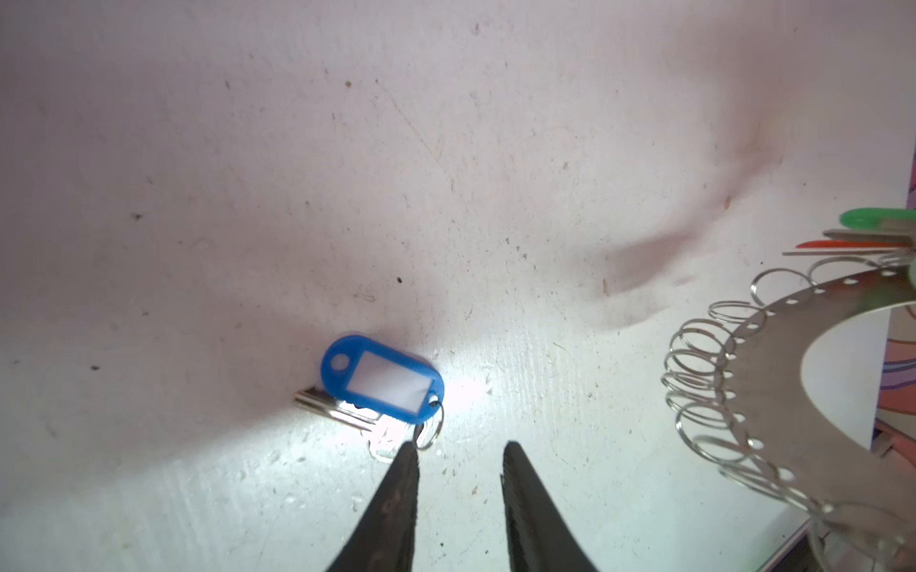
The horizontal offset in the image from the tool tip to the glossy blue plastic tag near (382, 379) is 2.9 cm left.
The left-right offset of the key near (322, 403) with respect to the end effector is 4.9 cm left.
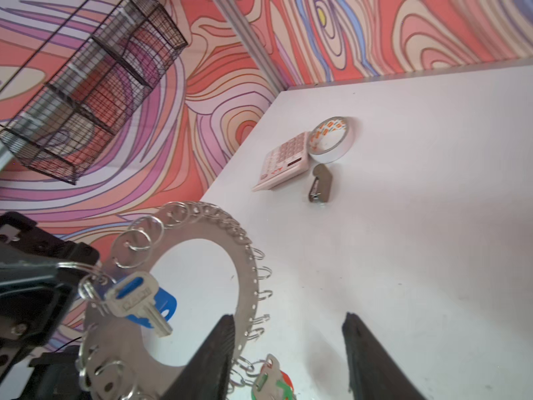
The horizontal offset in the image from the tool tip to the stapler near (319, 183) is 6.0 cm right.
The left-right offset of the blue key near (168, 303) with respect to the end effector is 7.3 cm left.
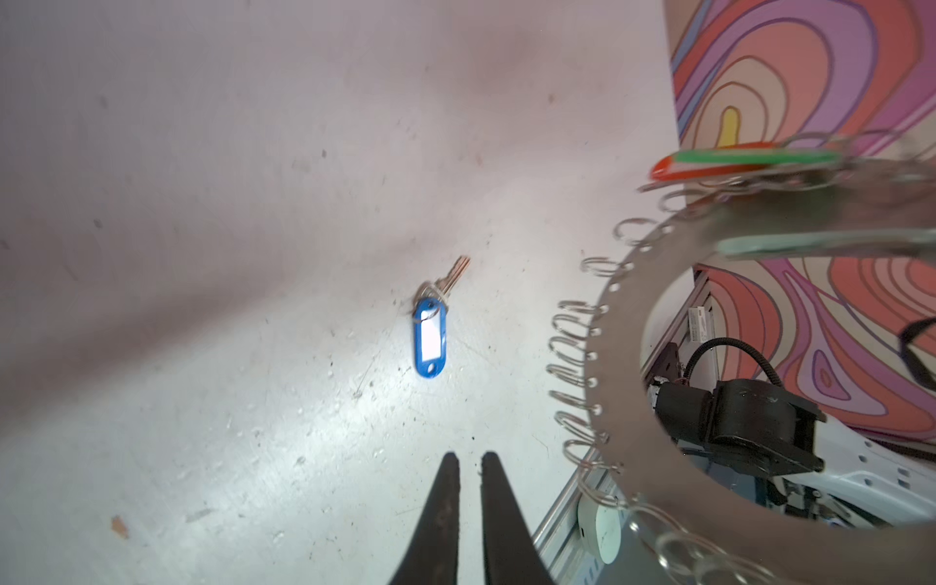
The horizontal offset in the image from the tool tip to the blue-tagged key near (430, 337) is 2.4 cm left.
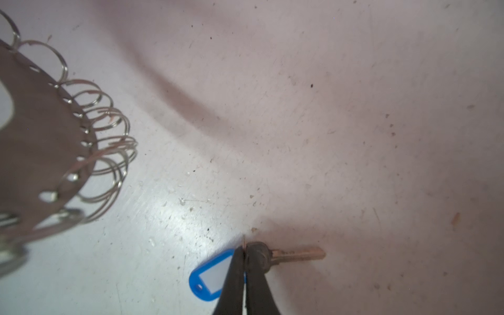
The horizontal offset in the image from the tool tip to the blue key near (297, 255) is 3.6 cm right.
